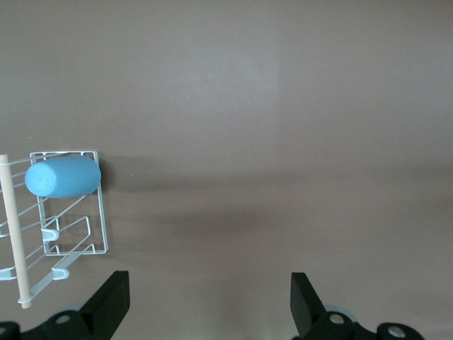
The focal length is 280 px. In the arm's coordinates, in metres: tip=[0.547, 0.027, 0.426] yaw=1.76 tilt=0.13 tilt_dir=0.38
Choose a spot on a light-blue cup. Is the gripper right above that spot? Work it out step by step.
Light-blue cup: at (73, 176)
Spot straight below the gripper: (218, 158)
Error right in the image ~ -0.246 m
Error up in the image ~ -0.006 m
Image right, in the arm's axes = (cos(yaw), sin(yaw)) = (cos(1.76), sin(1.76)) = (-0.188, 0.982)
Image up, in the arm's axes = (-sin(yaw), cos(yaw)) = (-0.982, -0.188)
Move = error right * image right + error up * image up = -0.246 * (-0.188, 0.982) + (-0.006) * (-0.982, -0.188) = (0.052, -0.240) m
Goal = tip + move = (0.547, 0.027) + (0.052, -0.240) = (0.599, -0.213) m
Distance to move = sqrt(0.052**2 + (-0.240)**2) = 0.246 m
Lined up (within 0.02 m)? 0.246 >= 0.02, so no
